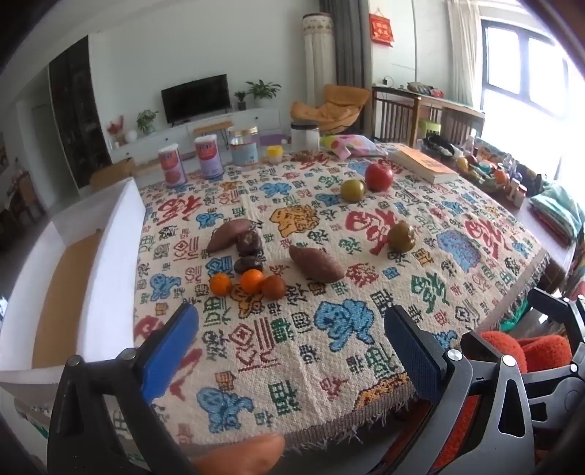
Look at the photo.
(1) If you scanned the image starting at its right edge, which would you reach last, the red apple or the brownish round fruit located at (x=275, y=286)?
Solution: The brownish round fruit
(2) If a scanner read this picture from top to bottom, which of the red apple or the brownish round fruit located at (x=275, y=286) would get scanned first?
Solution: The red apple
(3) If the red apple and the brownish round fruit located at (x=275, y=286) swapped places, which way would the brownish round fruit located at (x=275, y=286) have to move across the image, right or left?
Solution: Right
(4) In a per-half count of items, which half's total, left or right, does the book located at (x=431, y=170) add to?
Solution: Right
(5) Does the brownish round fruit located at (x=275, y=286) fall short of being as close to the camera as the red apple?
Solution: No
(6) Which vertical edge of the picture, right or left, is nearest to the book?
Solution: Right
